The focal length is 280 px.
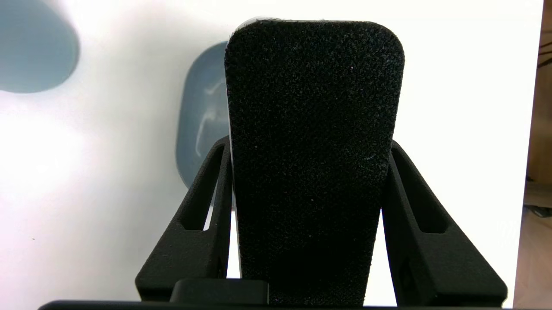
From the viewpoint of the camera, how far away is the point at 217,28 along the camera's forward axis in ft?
0.804

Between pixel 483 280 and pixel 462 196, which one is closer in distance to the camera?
pixel 483 280

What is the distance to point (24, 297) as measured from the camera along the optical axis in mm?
211

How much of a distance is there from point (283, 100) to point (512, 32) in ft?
1.183

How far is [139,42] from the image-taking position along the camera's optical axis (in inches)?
9.14

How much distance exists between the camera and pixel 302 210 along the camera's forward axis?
4.02 inches

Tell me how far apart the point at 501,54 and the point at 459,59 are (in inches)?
2.16

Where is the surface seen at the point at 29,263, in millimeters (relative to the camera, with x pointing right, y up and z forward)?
(-190, -81, 212)

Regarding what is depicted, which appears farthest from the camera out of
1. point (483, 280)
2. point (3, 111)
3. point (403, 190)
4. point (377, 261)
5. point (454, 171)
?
point (454, 171)

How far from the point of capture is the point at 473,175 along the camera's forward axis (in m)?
0.292

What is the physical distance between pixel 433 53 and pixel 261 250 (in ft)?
0.929

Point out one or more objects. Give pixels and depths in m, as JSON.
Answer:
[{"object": "grey-blue dish", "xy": [200, 116], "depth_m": 0.236}]

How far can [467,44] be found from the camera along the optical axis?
29.6cm

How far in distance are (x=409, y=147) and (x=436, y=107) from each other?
53mm

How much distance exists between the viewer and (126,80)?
22.9cm

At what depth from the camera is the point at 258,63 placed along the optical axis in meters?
0.084

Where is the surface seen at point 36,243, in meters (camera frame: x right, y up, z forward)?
(-0.186, -0.067, 0.213)

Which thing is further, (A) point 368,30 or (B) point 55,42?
(B) point 55,42
